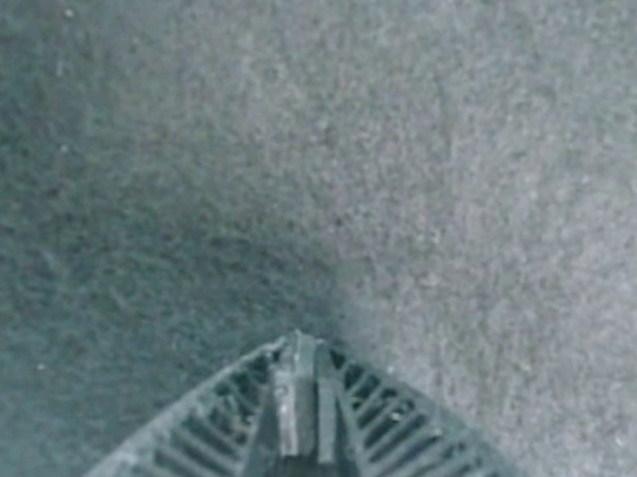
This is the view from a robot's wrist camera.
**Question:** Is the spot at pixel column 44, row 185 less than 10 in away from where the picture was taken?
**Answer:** yes

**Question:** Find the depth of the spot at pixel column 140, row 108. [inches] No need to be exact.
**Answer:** approx. 5 in

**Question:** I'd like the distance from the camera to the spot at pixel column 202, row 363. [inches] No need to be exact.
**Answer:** approx. 5 in

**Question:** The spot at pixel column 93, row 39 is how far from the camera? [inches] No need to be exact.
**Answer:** approx. 5 in

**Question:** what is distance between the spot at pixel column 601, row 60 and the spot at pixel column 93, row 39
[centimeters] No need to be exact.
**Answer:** approx. 9 cm

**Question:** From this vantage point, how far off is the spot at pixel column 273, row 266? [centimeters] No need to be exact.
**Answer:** approx. 13 cm

